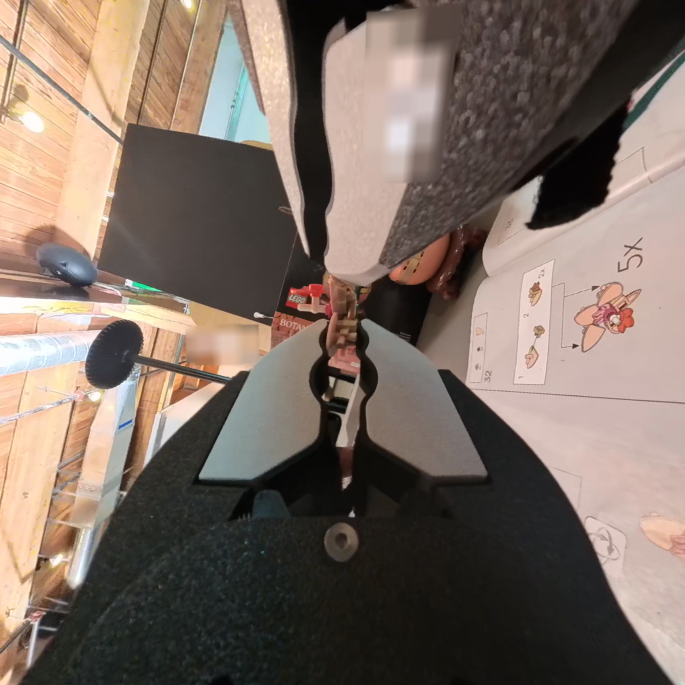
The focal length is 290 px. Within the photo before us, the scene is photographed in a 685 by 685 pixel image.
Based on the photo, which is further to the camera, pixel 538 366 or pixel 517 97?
pixel 538 366

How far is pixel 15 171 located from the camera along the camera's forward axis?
228.5cm

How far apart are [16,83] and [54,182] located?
687 millimetres

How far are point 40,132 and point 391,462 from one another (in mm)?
3850

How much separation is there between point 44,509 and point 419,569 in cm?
469.8

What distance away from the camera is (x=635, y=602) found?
0.312ft

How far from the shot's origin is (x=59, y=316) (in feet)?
8.72

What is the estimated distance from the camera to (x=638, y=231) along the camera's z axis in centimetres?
12.9

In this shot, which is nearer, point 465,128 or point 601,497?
point 465,128

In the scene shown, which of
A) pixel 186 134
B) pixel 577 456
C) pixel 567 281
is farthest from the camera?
pixel 186 134

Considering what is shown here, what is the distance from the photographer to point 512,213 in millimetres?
229

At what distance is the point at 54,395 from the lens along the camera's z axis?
9.349ft

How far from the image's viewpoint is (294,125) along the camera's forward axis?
6.8cm

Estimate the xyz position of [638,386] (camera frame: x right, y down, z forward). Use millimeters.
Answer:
(116, 17, 112)

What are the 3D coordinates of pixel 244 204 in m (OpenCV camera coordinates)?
(-0.170, -0.239, 0.498)

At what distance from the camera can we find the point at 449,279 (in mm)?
289

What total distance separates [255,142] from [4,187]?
316.2 cm
